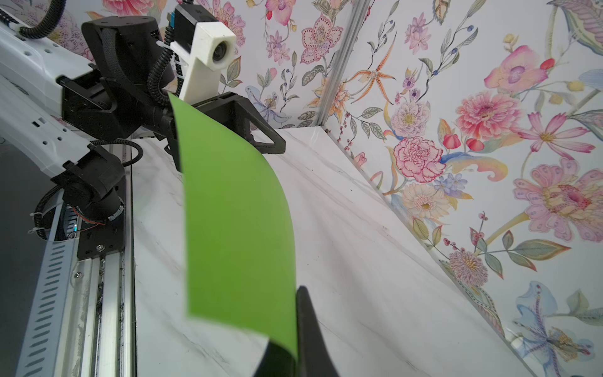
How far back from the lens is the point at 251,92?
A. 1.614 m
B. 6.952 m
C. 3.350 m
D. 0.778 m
D

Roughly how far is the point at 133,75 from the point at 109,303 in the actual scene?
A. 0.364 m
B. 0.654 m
A

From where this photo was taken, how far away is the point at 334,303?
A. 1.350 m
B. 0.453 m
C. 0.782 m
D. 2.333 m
B

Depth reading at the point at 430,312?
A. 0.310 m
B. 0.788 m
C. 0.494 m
C

